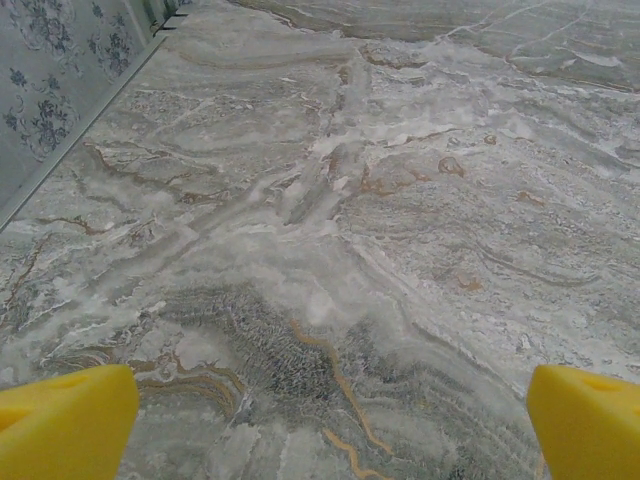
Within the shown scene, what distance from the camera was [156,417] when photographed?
0.14 metres

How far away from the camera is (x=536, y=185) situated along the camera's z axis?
0.20 meters

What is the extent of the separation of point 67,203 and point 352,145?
0.17 m

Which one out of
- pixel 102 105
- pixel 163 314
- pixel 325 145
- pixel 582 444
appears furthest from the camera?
pixel 102 105

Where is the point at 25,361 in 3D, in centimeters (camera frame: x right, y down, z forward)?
(-12.6, 5.1, 16.3)

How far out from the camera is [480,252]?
17.9 cm

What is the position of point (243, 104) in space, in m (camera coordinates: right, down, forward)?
(-0.055, -0.092, 0.265)

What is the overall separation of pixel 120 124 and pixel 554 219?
0.878 feet

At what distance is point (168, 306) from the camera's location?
0.17m

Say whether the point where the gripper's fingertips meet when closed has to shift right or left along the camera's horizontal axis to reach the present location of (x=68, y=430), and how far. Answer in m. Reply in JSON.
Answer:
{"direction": "left", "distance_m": 0.049}

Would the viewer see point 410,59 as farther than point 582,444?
Yes

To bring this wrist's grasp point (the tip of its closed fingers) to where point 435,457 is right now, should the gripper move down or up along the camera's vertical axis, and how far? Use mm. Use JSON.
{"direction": "down", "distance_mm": 38}

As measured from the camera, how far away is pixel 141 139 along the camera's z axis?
25.0 cm

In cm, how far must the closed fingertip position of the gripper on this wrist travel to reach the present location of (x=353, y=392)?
5.8

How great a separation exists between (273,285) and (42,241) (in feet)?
0.42

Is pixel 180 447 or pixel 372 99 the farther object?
pixel 372 99

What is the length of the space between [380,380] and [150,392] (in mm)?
89

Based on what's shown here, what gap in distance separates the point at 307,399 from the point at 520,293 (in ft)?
0.32

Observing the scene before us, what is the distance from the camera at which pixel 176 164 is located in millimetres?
233

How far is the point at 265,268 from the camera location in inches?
7.18

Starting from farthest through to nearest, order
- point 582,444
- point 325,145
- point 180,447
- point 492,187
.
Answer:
point 325,145 → point 492,187 → point 180,447 → point 582,444

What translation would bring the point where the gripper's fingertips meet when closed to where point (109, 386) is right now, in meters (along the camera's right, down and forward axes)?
(-0.048, -0.003, -0.009)

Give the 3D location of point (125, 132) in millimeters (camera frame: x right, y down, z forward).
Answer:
(-131, -71, 256)

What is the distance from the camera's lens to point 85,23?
0.35 m

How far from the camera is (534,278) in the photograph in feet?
0.55

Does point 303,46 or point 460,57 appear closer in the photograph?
point 460,57

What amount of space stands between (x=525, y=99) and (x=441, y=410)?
20.3 centimetres
